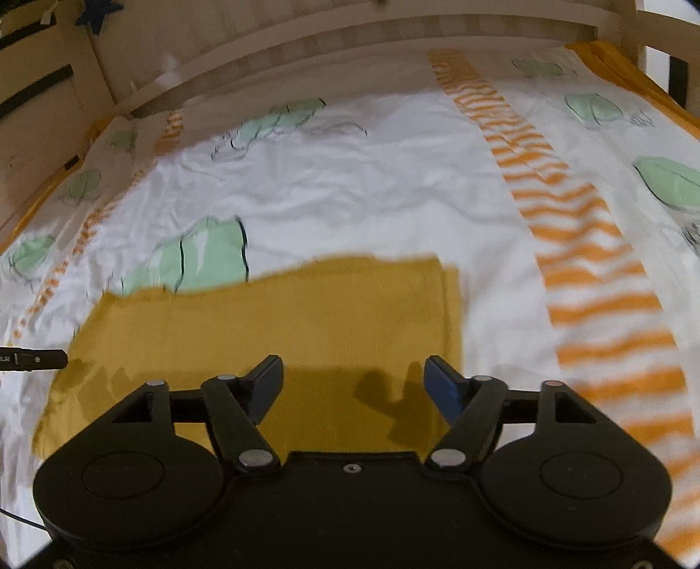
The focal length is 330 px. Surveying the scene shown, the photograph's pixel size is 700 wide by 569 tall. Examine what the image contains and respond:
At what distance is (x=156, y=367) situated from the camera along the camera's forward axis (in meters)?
0.230

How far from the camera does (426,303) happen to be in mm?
205

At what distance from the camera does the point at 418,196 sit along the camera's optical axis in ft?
0.951

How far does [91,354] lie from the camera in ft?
0.859

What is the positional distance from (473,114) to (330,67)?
49.5 centimetres

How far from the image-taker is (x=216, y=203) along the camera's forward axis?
412 millimetres

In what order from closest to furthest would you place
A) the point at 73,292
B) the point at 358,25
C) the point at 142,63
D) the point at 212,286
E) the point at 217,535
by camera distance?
1. the point at 217,535
2. the point at 212,286
3. the point at 73,292
4. the point at 358,25
5. the point at 142,63

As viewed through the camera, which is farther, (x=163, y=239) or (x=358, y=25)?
(x=358, y=25)

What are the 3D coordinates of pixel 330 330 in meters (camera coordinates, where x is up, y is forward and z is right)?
(-0.027, 0.210, -0.015)

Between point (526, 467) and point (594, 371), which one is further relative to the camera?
point (594, 371)

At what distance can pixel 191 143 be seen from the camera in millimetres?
703

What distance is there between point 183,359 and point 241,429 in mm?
198

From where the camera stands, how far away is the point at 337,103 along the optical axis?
57.6cm

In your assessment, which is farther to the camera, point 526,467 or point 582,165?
point 582,165

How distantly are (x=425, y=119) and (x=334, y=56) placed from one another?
51.8 centimetres

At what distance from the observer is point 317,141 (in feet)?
1.442

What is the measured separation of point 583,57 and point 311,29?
71.8cm

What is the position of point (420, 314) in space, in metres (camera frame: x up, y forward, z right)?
(-0.016, 0.201, 0.041)

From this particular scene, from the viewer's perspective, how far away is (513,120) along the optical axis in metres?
0.372

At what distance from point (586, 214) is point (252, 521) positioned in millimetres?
300

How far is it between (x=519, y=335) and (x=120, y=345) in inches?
13.55

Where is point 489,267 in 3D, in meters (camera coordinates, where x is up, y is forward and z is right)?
(0.015, 0.214, 0.094)

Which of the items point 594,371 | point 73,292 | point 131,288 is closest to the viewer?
point 594,371
